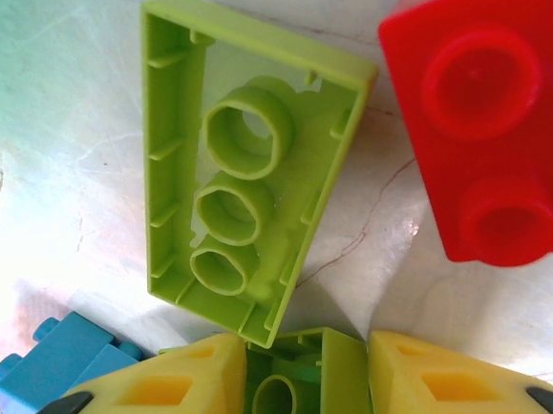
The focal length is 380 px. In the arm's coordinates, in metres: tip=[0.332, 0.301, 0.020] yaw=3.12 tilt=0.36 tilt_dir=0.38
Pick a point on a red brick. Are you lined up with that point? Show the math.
Red brick: at (504, 113)
Spot straight below the gripper: (307, 345)
Offset right in the picture ≈ 0.026 m
Offset up in the picture ≈ 0.069 m
Picture right, in the arm's axes = (cos(yaw), sin(yaw)) = (cos(3.12), sin(3.12)) = (-1.000, 0.022)
Picture up, in the arm's axes = (-sin(yaw), cos(yaw)) = (-0.022, -1.000)
Move = offset right · picture right + offset up · picture up = 0.026 · (-1.000, 0.022) + 0.069 · (-0.022, -1.000) = (-0.028, -0.068) m
Target = tip + move = (0.332, 0.301) + (-0.028, -0.068) = (0.304, 0.233) m
Length of the move = √((-0.028)² + (-0.068)²) = 0.074 m
Lined up (within 0.02 m)? 0.074 ≥ 0.02, so no
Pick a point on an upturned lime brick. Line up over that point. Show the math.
Upturned lime brick: at (246, 208)
Spot straight below the gripper: (307, 345)
Offset right in the picture ≈ -0.011 m
Offset up in the picture ≈ 0.041 m
Picture right, in the arm's axes = (cos(yaw), sin(yaw)) = (cos(3.12), sin(3.12)) = (-1.000, 0.022)
Picture up, in the arm's axes = (-sin(yaw), cos(yaw)) = (-0.022, -1.000)
Move = offset right · picture right + offset up · picture up = -0.011 · (-1.000, 0.022) + 0.041 · (-0.022, -1.000) = (0.010, -0.041) m
Target = tip + move = (0.332, 0.301) + (0.010, -0.041) = (0.342, 0.260) m
Length of the move = √(0.010² + (-0.041)²) = 0.042 m
Already lined up (within 0.02 m)? 0.042 ≥ 0.02, so no
